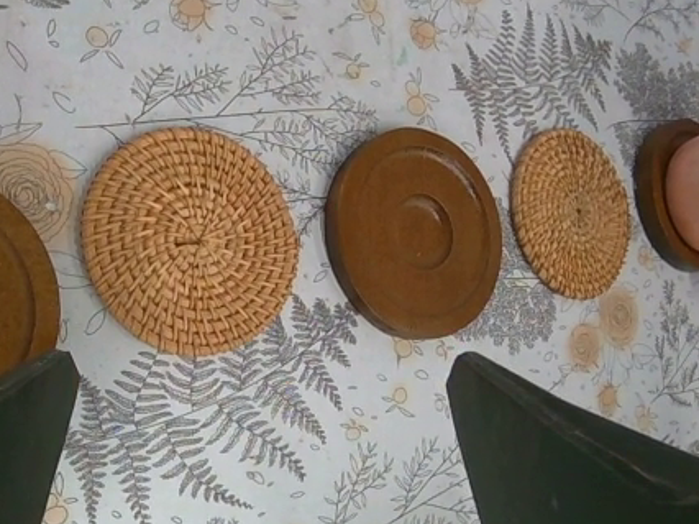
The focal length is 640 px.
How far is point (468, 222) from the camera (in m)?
0.345
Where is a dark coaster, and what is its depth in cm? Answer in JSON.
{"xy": [412, 217], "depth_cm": 33.2}
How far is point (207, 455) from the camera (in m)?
0.273
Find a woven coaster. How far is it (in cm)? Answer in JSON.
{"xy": [191, 242], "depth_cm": 27.4}
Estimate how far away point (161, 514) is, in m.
0.262
